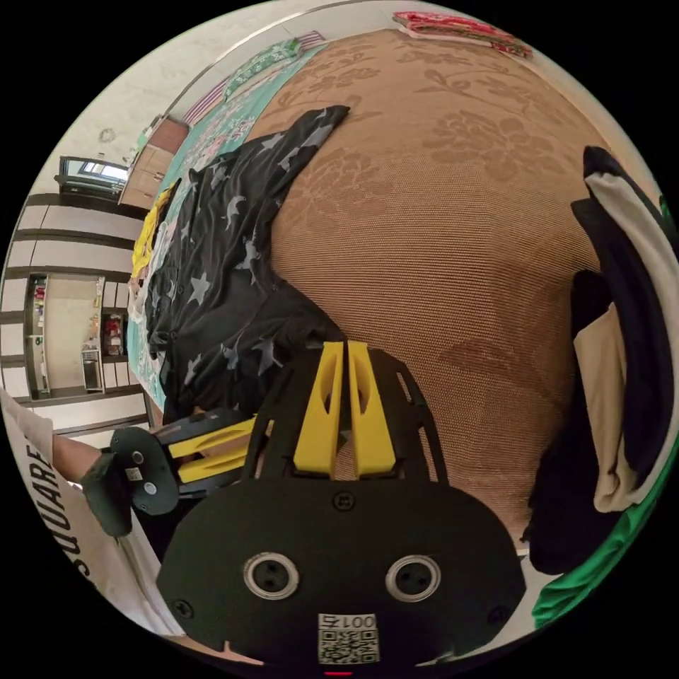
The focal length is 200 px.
1. how far is it the surface at (219, 320) to the brown mat at (459, 211)
Give it in centimeters.
36.0 cm.
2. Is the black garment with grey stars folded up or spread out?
Spread out, unfolded
3. Distance of the surface at (227, 339) from the lens? Give it in centimeters.
27.8 cm.
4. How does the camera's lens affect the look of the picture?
Round fisheye view with curved edges
5. Which of the two, the brown mat at (459, 211) or the surface at (199, 372), is further from the camera?
The surface at (199, 372).
6. Who's farther from the camera here, the surface at (387, 341) or the surface at (219, 320)?
The surface at (219, 320).
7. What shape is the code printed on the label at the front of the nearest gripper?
The printed code is square.
